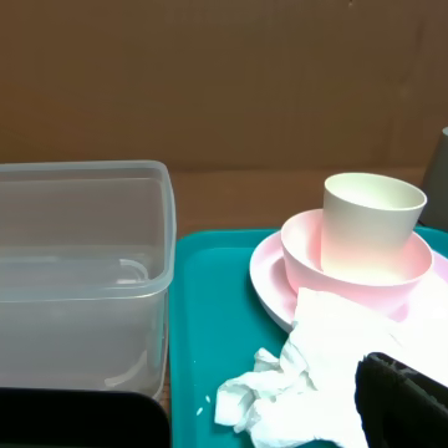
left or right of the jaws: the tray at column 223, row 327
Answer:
Right, no doubt.
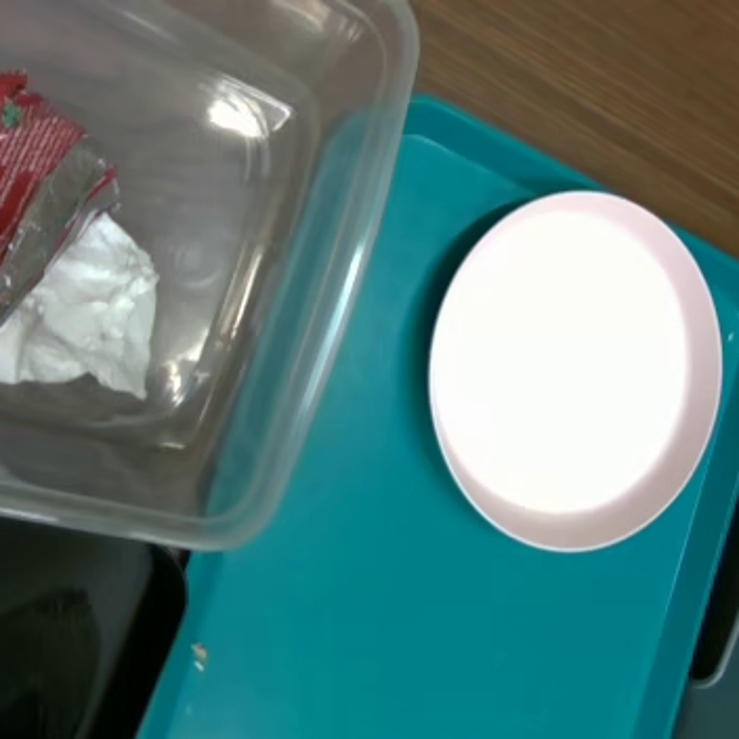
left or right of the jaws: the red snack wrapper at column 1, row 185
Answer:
Left, no doubt.
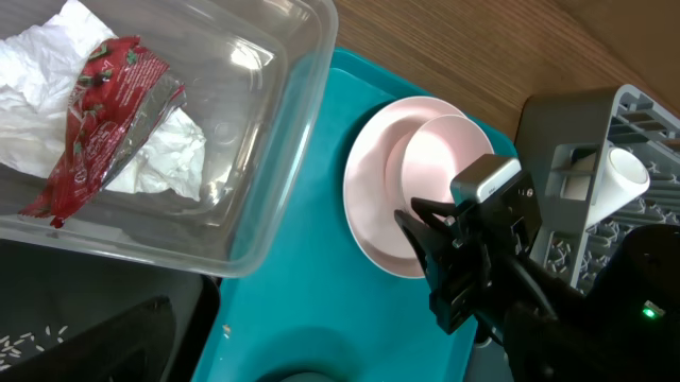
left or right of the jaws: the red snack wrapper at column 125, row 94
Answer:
Left, no doubt.
